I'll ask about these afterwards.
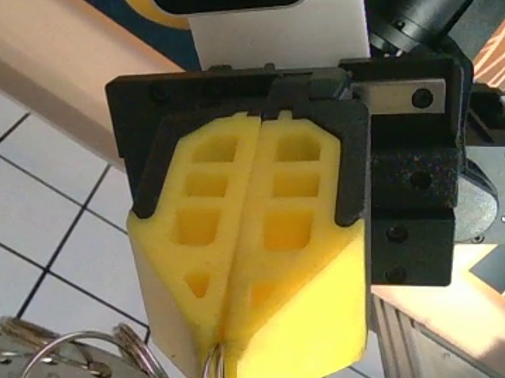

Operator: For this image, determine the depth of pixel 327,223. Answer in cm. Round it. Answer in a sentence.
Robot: Pixel 327,223 sits 11 cm from the camera.
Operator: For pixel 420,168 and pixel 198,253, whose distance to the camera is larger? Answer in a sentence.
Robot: Between pixel 420,168 and pixel 198,253, the more distant from the lens is pixel 420,168.
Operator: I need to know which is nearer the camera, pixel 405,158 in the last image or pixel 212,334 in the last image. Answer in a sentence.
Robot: Between pixel 405,158 in the last image and pixel 212,334 in the last image, the one more in the foreground is pixel 212,334 in the last image.
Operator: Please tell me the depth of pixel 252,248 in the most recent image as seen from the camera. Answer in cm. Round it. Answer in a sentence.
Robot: From where the picture was taken, pixel 252,248 in the most recent image is about 11 cm away.
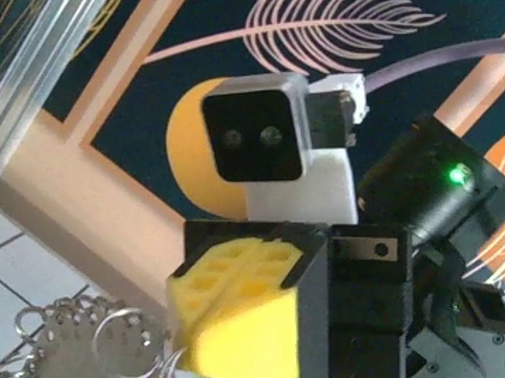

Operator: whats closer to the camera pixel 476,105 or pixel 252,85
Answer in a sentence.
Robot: Between pixel 476,105 and pixel 252,85, the one closer to the camera is pixel 252,85.
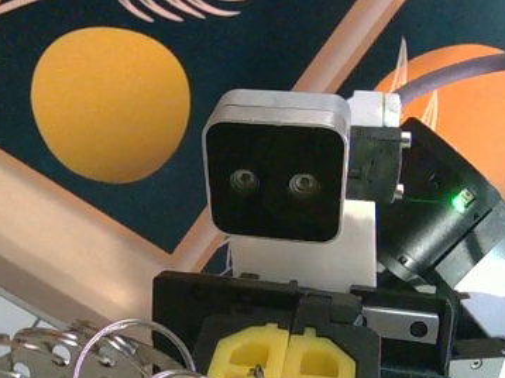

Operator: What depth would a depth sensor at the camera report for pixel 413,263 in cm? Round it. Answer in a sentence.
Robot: The range from the camera to pixel 413,263 is 25 cm.
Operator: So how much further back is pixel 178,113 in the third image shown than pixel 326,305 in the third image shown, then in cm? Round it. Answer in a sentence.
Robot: The depth of pixel 178,113 in the third image shown minus the depth of pixel 326,305 in the third image shown comes out to 46 cm.
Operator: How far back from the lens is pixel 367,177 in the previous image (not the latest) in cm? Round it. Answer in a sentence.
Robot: Pixel 367,177 in the previous image (not the latest) sits 31 cm from the camera.
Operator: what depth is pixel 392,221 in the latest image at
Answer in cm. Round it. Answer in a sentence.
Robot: Relative to the camera, pixel 392,221 in the latest image sits at a depth of 24 cm.
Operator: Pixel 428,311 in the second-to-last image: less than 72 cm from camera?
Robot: Yes.
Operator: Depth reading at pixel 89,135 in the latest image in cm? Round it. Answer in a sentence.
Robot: Pixel 89,135 in the latest image has a depth from the camera of 64 cm.
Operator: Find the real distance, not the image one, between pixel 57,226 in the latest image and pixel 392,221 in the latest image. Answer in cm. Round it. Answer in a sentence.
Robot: The real-world distance between pixel 57,226 in the latest image and pixel 392,221 in the latest image is approximately 52 cm.
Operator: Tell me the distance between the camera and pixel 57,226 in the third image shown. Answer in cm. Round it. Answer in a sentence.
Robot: The depth of pixel 57,226 in the third image shown is 67 cm.
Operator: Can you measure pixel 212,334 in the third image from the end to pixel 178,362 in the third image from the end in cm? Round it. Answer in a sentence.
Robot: The 3D distance between pixel 212,334 in the third image from the end and pixel 178,362 in the third image from the end comes to 2 cm.
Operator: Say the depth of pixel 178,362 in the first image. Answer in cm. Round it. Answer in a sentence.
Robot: Seen from the camera, pixel 178,362 in the first image lies at a depth of 11 cm.
